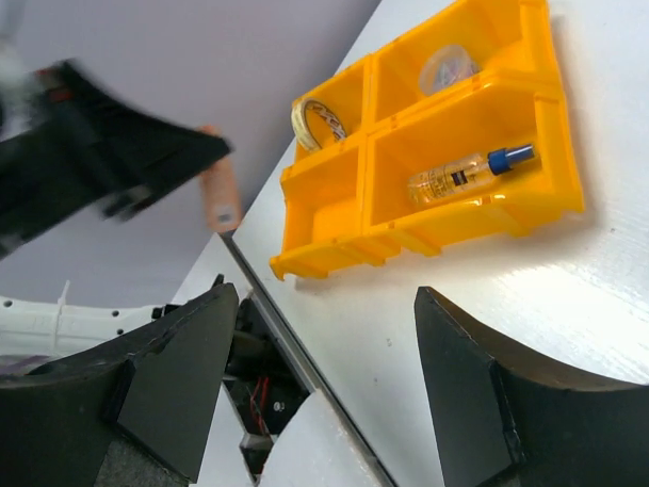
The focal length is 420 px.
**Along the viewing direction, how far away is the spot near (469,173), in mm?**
391

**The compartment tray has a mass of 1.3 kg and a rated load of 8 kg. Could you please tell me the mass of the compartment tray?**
The compartment tray has a mass of 1.3 kg.

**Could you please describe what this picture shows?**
A yellow-orange compartment tray on a white surface holds a roll of tape, a small clear container and a clear bottle with a blue cap, with open dark gripper jaws in front and a blurry second gripper to the left.

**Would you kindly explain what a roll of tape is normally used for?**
A roll of tape is normally used for sticking or sealing things together.

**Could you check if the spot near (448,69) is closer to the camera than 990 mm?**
yes

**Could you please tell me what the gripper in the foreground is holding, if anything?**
The foreground gripper's jaws are open and aren't holding anything.

